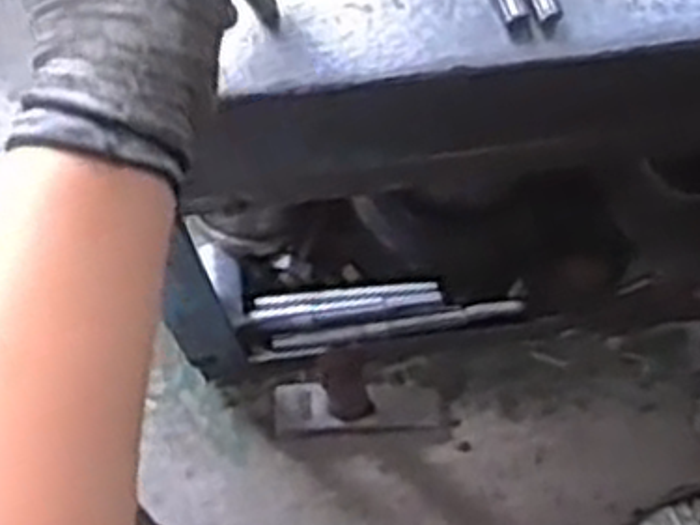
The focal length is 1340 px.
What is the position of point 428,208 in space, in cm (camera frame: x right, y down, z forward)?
(5.3, -3.6, 89.5)

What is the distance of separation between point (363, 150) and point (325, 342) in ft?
1.076

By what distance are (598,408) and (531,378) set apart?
2.09 inches

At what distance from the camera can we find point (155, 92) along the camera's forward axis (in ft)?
1.429

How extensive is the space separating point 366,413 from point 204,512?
14.3cm

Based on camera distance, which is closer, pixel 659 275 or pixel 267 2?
pixel 267 2

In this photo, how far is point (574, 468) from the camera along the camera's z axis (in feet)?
3.128

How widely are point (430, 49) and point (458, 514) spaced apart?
1.492 ft

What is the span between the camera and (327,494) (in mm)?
955

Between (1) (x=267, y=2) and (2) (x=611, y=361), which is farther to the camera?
(2) (x=611, y=361)

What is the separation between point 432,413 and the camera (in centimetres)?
96.3

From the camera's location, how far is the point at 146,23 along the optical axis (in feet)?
1.401

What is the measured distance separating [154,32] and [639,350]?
632 mm

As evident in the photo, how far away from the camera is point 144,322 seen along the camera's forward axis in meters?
0.450

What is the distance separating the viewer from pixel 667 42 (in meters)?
0.577

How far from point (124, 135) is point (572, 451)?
0.600m

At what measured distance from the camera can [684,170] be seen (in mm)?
837

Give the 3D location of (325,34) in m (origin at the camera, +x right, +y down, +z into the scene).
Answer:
(-0.010, -0.100, 0.588)

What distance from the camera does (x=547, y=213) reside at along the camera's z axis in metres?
0.893

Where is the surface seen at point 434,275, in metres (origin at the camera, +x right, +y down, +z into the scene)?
(0.059, 0.009, 0.932)
